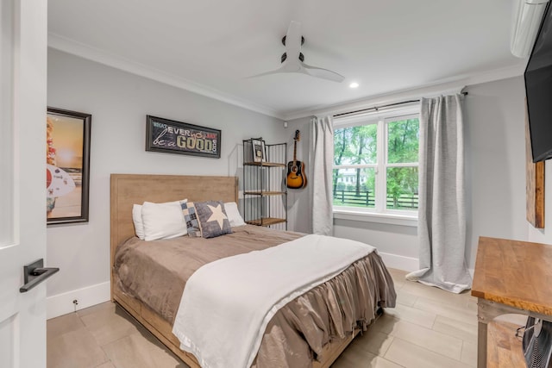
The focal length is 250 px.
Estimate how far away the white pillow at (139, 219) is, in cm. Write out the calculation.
Opposite edges: (137, 204), (139, 239)
True size ≈ 36.3 cm
Size in pixels = √((139 - 137)² + (239 - 204)²) = 35 px
Depth = focal length × true size / size in pixels = 250 × 36.3 / 35 = 259.3 cm
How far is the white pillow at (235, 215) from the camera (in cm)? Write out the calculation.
Opposite edges: (228, 202), (239, 226)
True size ≈ 34.8 cm
Size in pixels = √((239 - 228)² + (226 - 202)²) = 26 px
Depth = focal length × true size / size in pixels = 250 × 34.8 / 26 = 334.6 cm
